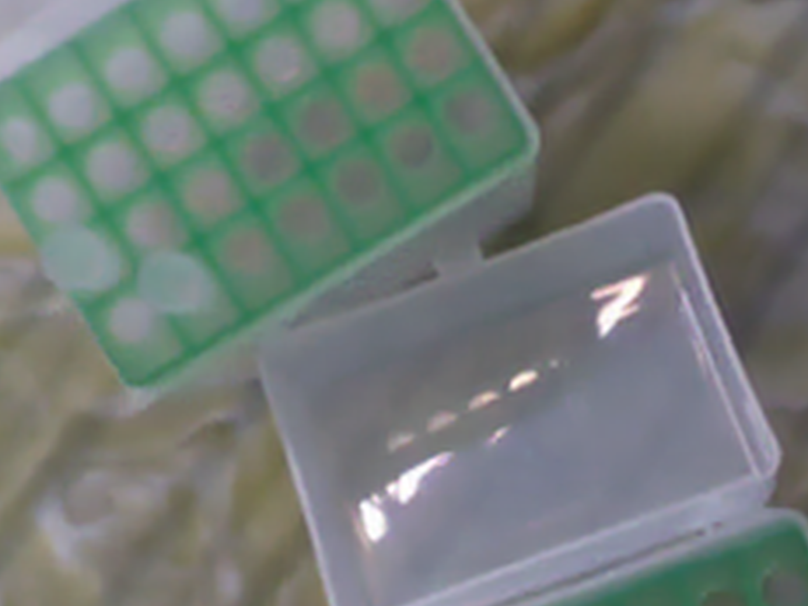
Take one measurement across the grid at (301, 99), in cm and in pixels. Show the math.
Real size ≈ 12.2 cm
Opposite edges: (42, 265), (452, 4)
Apparent size = √((452 - 42)² + (265 - 4)²) = 486 px
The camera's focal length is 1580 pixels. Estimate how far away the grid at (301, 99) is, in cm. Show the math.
Depth = focal length · real size / apparent size = 1580 · 12.2 / 486 = 39.7 cm
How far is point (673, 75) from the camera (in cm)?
53.0
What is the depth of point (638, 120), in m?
0.53
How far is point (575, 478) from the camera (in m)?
0.53
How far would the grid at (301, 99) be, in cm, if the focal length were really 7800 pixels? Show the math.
Depth = focal length · real size / apparent size = 7800 · 12.2 / 486 = 195.8 cm
